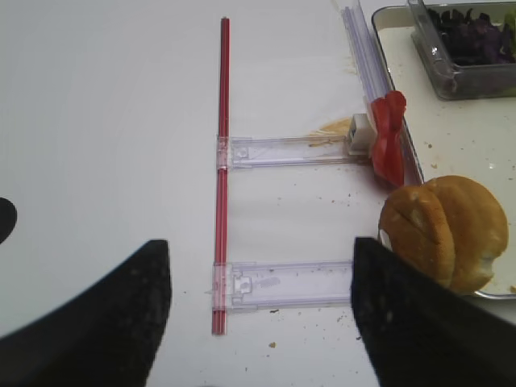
Estimate how far the plain bun halves located at (443, 235) sits to the left or right of the gripper tips. Round it.
Answer: Right 12 cm
How much approach distance remains between the fingertips and the plain bun halves located at (443, 235)? Round it.
Answer: Around 12 cm
